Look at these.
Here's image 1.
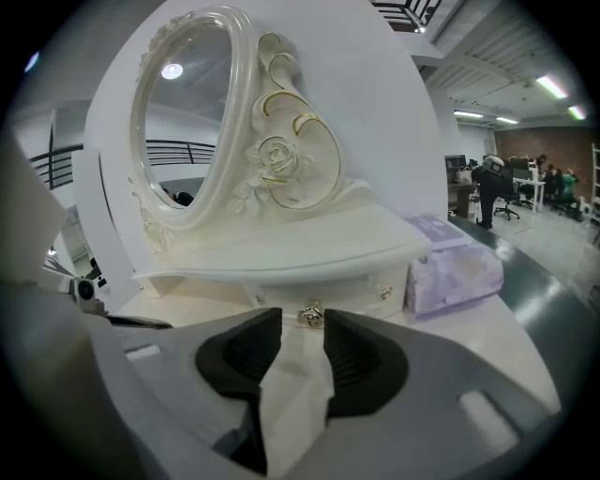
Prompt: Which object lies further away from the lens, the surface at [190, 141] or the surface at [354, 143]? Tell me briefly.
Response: The surface at [190, 141] is further away.

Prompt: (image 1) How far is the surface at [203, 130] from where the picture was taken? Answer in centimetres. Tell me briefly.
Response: That's 361.3cm.

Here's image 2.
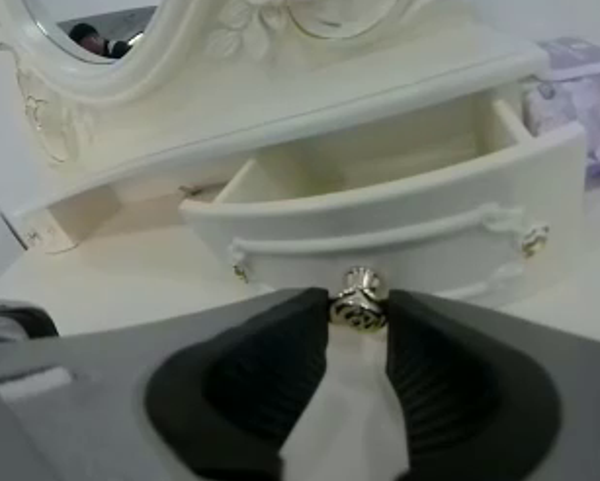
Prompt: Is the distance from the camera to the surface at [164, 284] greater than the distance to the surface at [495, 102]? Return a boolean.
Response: true

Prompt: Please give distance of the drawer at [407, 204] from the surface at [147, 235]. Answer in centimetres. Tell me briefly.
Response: Somewhere around 33.4cm.

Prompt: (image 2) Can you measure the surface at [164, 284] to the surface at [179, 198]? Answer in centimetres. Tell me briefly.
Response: Looks like 16.3cm.

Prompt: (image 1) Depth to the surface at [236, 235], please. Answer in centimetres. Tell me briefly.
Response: Looks like 26.9cm.

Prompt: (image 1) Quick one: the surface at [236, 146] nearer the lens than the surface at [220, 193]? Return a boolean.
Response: true

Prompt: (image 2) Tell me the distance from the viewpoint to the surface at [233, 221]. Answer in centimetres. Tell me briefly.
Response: It's 13.1cm away.

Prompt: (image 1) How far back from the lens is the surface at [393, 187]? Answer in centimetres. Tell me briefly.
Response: I'd estimate 19.1cm.

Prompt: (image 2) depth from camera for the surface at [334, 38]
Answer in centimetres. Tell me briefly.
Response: Estimated at 20.7cm.

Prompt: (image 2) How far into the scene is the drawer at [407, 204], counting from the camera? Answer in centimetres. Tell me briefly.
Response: Estimated at 9.9cm.

